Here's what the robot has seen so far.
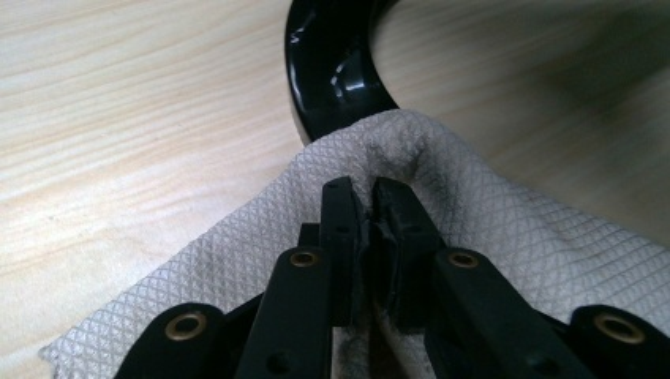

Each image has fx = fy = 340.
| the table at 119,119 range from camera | 152 millimetres |
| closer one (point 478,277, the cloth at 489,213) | point 478,277 |
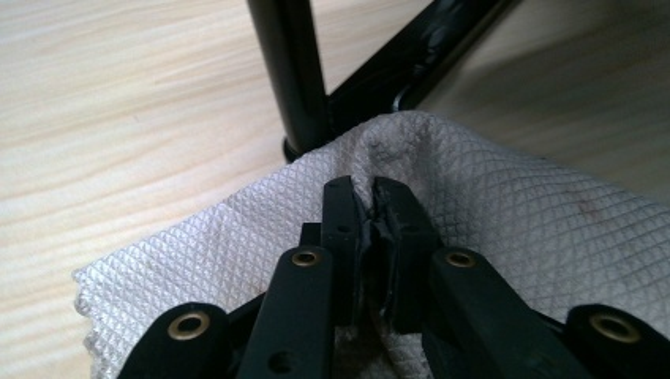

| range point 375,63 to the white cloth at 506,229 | 96 millimetres |
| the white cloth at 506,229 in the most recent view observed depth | 94 millimetres |
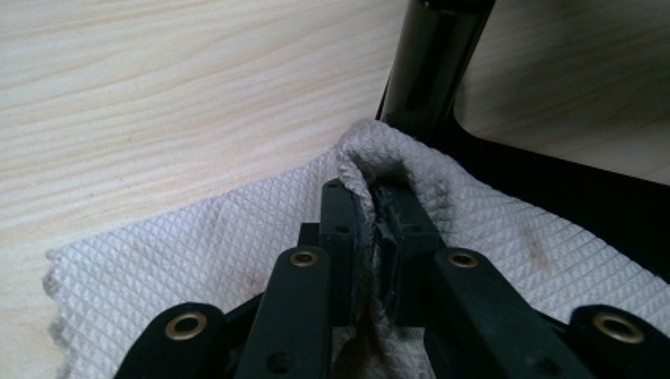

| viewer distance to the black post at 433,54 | 99 millimetres |
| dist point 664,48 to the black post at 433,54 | 168 millimetres |
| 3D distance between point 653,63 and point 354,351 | 206 millimetres |
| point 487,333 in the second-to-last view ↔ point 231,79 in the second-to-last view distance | 167 millimetres |
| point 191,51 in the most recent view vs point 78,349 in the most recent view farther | point 191,51 in the most recent view |
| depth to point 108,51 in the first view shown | 175 millimetres |
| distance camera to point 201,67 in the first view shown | 168 millimetres |
